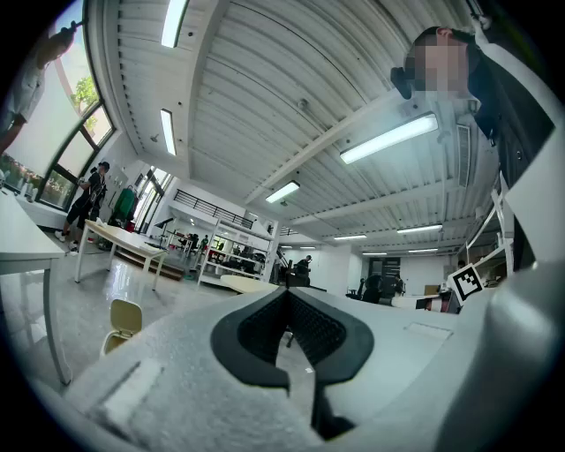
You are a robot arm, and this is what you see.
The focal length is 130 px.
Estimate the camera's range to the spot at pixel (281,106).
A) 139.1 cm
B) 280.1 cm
A
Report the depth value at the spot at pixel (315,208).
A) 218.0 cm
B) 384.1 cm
B
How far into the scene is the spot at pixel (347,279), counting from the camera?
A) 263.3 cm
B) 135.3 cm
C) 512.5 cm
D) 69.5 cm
C
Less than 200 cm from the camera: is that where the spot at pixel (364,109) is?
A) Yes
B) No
A
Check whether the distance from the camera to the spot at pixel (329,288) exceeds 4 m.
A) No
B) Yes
B
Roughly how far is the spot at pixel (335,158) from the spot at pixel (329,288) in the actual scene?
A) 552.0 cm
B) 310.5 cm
A
